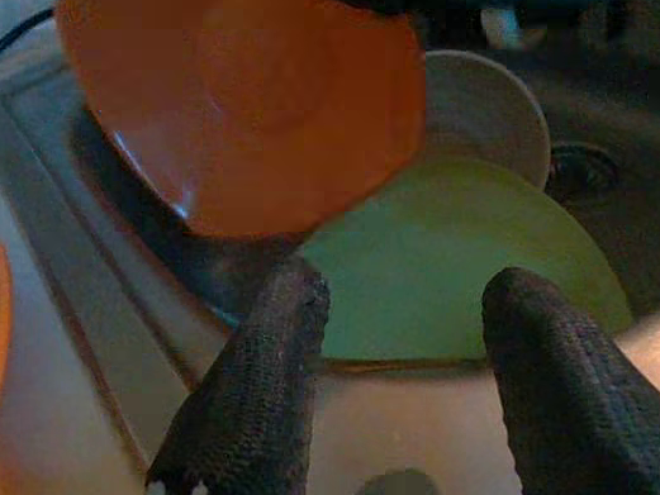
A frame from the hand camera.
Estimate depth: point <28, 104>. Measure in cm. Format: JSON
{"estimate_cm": 30.3}

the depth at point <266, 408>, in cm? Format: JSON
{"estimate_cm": 6.4}

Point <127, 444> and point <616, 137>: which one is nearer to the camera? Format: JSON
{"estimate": "point <127, 444>"}

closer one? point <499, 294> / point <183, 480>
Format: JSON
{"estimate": "point <183, 480>"}

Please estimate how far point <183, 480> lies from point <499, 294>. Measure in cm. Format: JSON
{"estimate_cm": 6.1}

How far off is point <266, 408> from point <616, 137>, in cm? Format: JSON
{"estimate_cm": 50.9}

